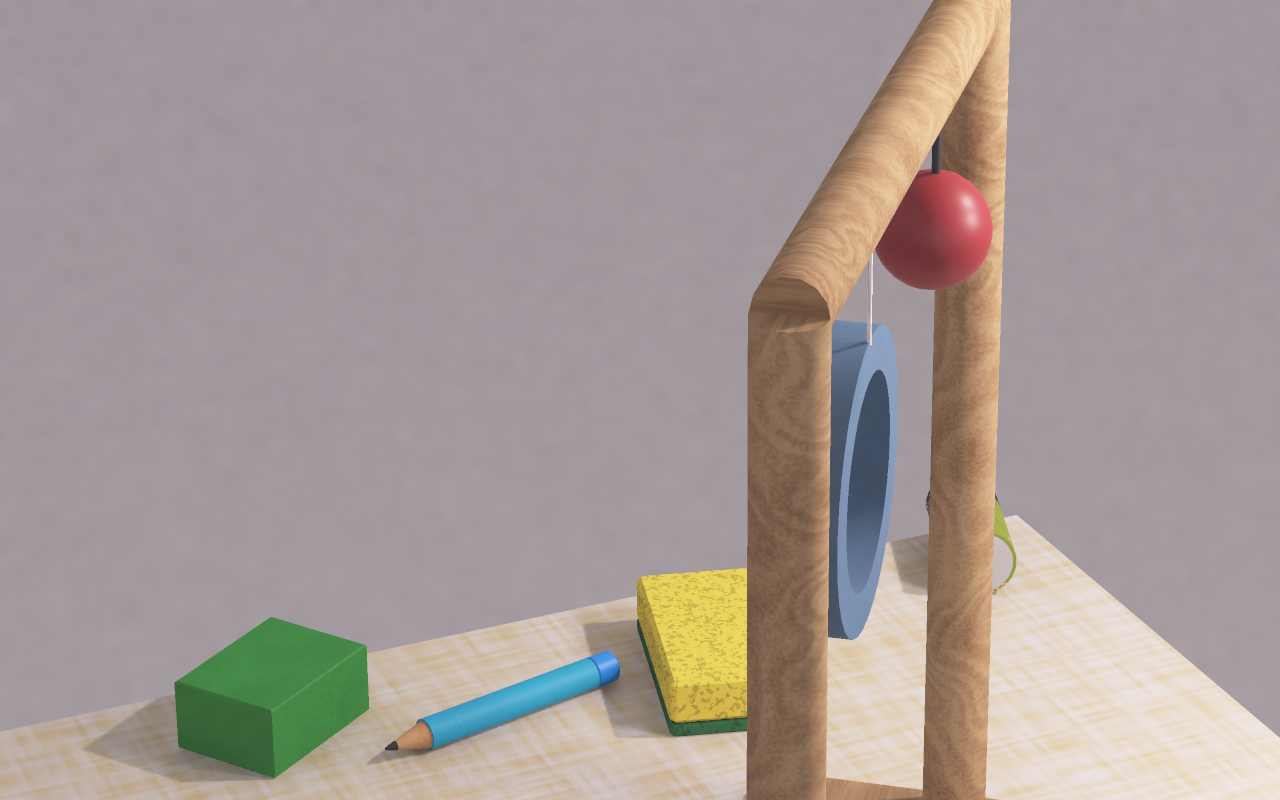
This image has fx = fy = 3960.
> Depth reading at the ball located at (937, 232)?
138 cm
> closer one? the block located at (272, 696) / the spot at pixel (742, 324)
The block located at (272, 696)
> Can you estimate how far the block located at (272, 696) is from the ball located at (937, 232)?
40 cm
